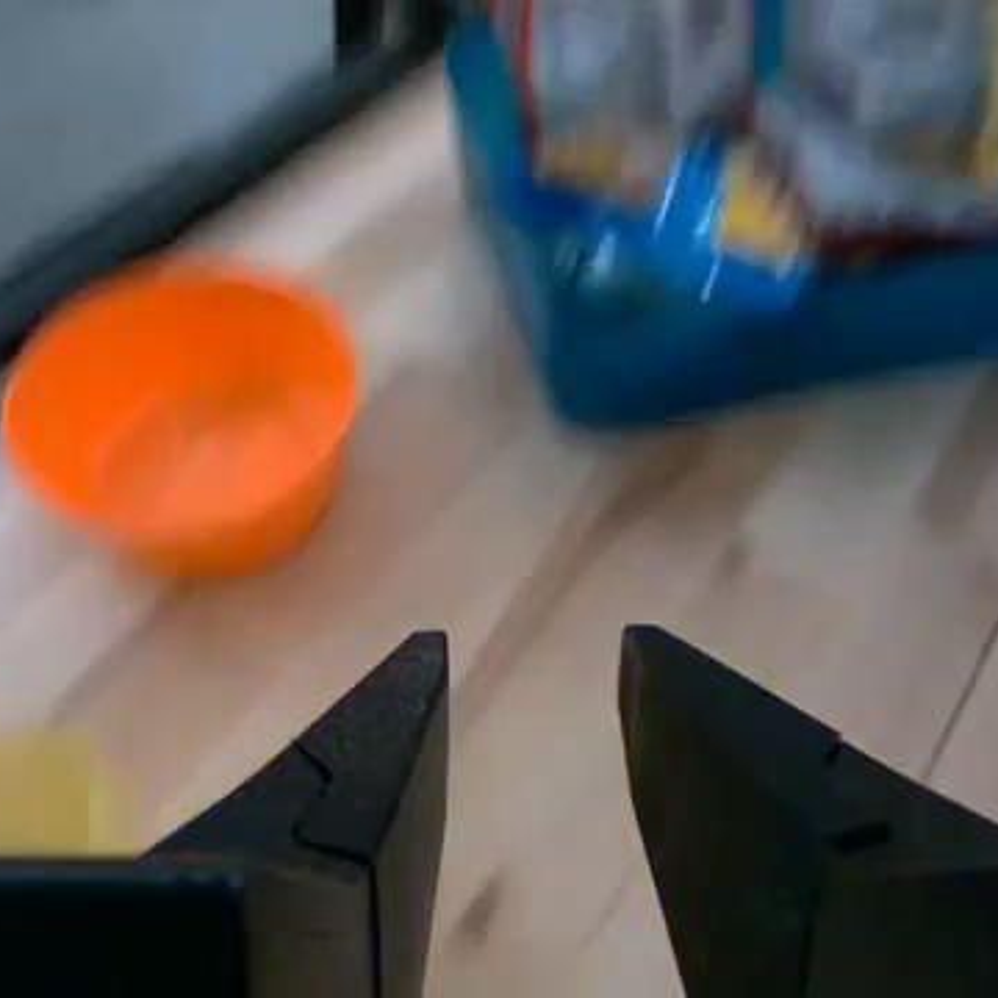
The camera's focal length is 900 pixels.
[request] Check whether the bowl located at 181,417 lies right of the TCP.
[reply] No.
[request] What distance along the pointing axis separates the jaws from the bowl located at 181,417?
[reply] 237 mm.
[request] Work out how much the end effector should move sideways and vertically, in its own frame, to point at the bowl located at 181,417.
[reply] Left by 114 mm, down by 29 mm.
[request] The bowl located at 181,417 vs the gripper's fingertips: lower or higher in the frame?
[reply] Higher.
